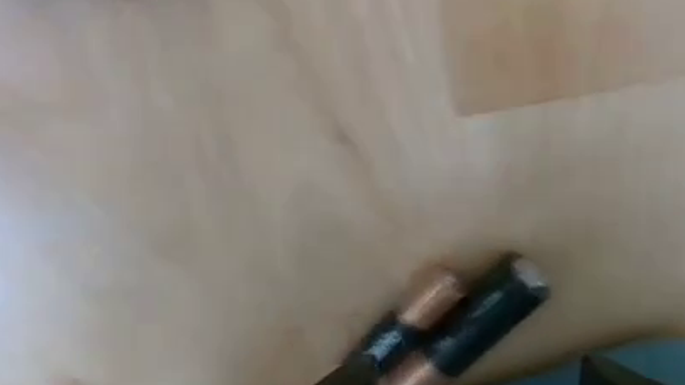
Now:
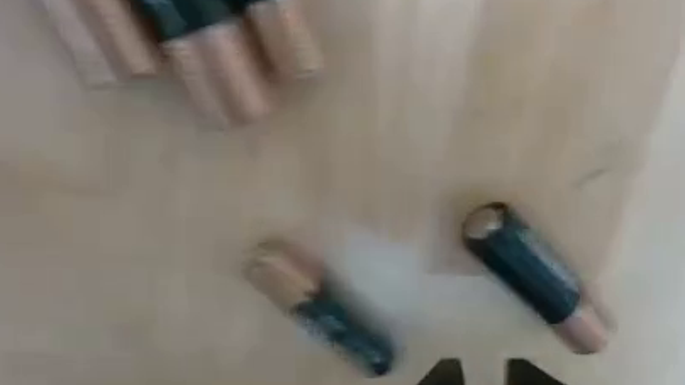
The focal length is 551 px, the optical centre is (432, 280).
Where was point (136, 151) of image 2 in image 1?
[97, 48]
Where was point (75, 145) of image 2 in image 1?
[39, 58]
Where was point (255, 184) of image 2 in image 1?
[231, 53]
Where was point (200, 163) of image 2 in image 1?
[165, 44]
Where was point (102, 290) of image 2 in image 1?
[138, 211]
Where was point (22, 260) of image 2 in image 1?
[57, 195]
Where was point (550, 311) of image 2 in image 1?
moved
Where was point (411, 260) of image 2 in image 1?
[447, 105]
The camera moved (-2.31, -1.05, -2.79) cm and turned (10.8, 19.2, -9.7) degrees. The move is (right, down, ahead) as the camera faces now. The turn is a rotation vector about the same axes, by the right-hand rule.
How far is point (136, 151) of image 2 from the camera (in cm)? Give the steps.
Match in image 1: (97, 48)
Lens distortion: small
With the camera's turn undone = (97, 48) rotated by (-10.8, -19.2, 9.7) degrees = (-134, 33)
Parallax in x = -134 - 136 = -270 px
Pixels from centre = -134 - 432 = -566 px
Depth = (focal length * move right - pixels from centre * move ahead) / parallax = (551 * (-2.31) - (-566) * (-2.79)) / (-270) = (-1272.81 - 1579.14) / (-270) = -2851.95 / (-270) = 10.6 cm
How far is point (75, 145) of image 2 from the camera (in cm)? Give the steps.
Match in image 1: (39, 58)
Lens distortion: small
With the camera's turn undone = (39, 58) rotated by (-10.8, -19.2, 9.7) degrees = (-230, 19)
Parallax in x = -230 - 75 = -305 px
Pixels from centre = -230 - 432 = -662 px
Depth = (focal length * move right - pixels from centre * move ahead) / parallax = (551 * (-2.31) - (-662) * (-2.79)) / (-305) = (-1272.81 - 1846.98) / (-305) = -3119.79 / (-305) = 10.2 cm
